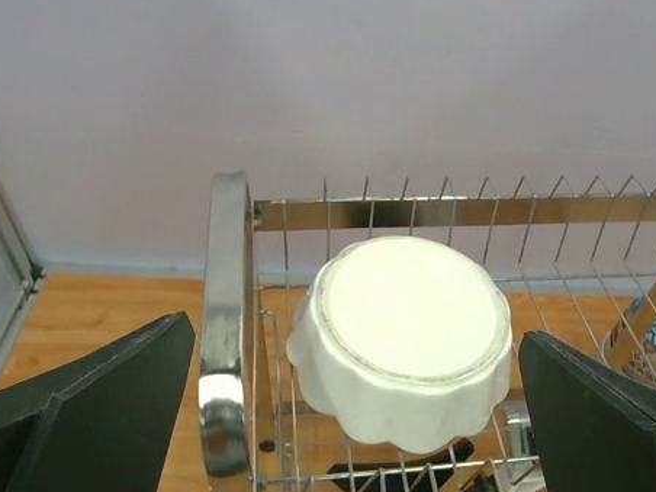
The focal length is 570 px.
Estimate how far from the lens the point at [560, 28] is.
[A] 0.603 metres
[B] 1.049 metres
A

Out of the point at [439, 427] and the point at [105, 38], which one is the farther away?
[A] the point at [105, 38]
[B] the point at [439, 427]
A

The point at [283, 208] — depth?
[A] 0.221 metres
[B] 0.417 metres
B

